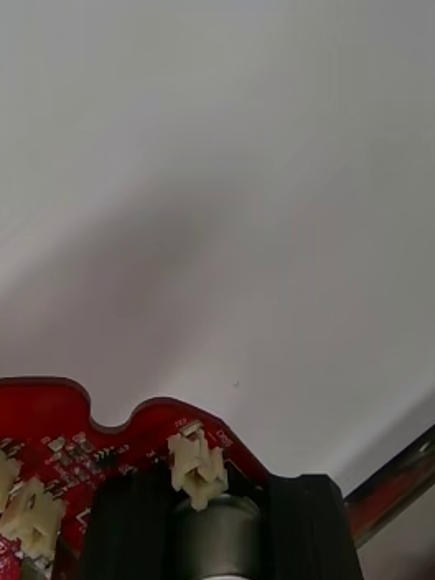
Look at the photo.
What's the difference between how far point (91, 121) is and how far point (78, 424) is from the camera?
24mm.

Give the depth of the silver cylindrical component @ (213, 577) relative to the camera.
97mm.

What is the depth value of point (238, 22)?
129mm.

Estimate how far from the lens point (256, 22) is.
130mm.

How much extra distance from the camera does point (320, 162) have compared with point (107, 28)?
21mm.

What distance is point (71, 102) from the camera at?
130mm.

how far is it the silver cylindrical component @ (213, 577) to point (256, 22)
102mm.

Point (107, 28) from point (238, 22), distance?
27mm.

